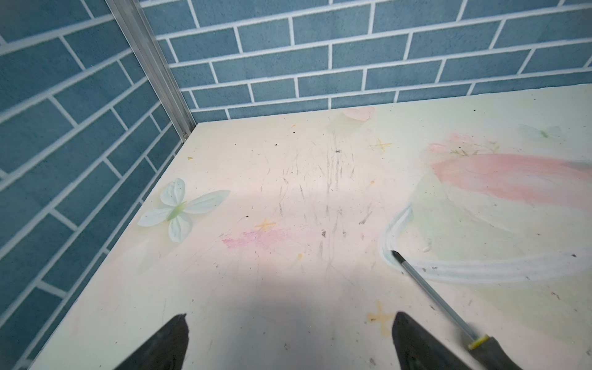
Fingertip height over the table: 83 mm
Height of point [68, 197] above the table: 37 mm
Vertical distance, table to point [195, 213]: 0 mm
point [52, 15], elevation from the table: 187 mm
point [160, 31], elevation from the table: 144 mm
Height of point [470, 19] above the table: 96 mm
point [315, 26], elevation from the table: 118 mm
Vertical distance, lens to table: 185 mm
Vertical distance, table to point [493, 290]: 0 mm
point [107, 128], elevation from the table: 66 mm
